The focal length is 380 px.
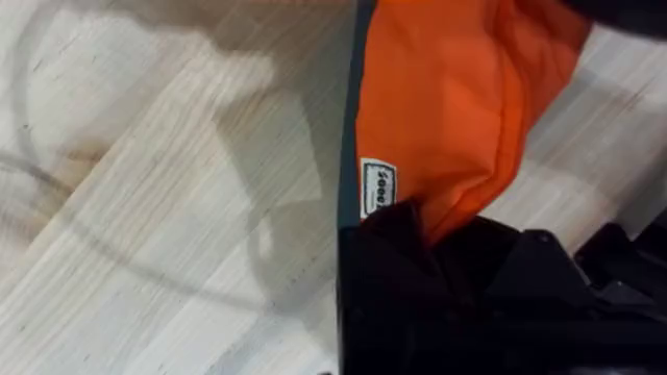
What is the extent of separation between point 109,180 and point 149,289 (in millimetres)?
72

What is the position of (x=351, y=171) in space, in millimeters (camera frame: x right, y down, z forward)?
(11, -11, 204)

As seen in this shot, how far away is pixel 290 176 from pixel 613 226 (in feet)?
0.906

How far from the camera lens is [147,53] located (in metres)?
0.199

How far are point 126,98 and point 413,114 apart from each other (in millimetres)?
150

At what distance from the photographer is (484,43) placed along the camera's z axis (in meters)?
0.139

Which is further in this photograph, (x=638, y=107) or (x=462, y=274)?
(x=638, y=107)

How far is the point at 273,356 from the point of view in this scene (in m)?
0.275

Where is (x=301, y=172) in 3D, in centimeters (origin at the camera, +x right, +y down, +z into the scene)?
(-1.8, -1.2, 23.9)

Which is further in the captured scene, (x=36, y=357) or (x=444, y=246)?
(x=36, y=357)

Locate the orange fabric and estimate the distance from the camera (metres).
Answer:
[458, 94], 0.149 metres

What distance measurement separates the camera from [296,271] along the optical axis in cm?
25.9

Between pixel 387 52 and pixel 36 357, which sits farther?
pixel 36 357

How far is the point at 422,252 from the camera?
0.150 meters

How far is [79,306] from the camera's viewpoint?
0.230 metres

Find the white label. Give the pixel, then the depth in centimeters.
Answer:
(377, 188), 19.1 centimeters

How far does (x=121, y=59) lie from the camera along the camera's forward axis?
197 mm

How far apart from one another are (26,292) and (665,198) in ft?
1.570

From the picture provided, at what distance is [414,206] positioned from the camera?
176mm
